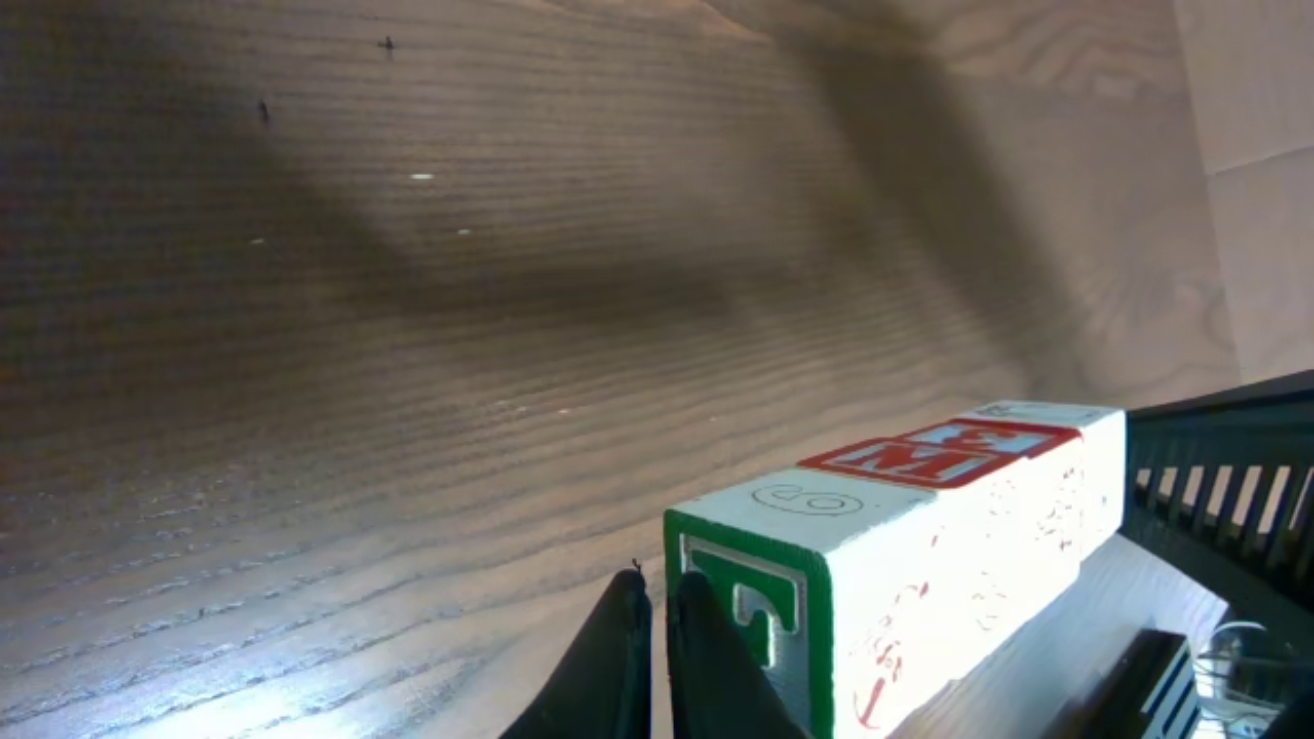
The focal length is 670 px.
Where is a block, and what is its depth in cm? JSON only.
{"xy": [883, 555], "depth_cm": 8.9}
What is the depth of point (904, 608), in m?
0.093
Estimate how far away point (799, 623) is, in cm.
8.5
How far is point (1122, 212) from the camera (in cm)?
52.1
